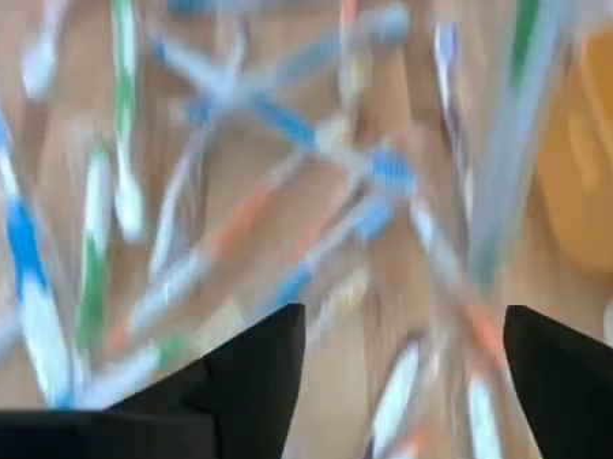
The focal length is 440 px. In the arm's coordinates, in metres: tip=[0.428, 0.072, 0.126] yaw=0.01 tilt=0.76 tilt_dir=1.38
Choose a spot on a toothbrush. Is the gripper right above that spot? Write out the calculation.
Toothbrush: pixel (38, 311)
Where the gripper would land: (337, 376)
Error right in the picture ≈ -0.141 m
Error up in the picture ≈ 0.024 m
Picture right, in the arm's axes = (cos(yaw), sin(yaw)) = (cos(0.01), sin(0.01)) = (1.000, 0.010)
Picture up, in the arm's axes = (-sin(yaw), cos(yaw)) = (-0.010, 1.000)
Move = error right × picture right + error up × picture up = -0.141 × (1.000, 0.010) + 0.024 × (-0.010, 1.000) = (-0.141, 0.023) m
Target = tip + move = (0.428, 0.072) + (-0.141, 0.023) = (0.287, 0.095) m
Distance to move = √((-0.141)² + 0.023²) = 0.143 m
Lined up (within 0.02 m)? 0.143 ≥ 0.02, so no
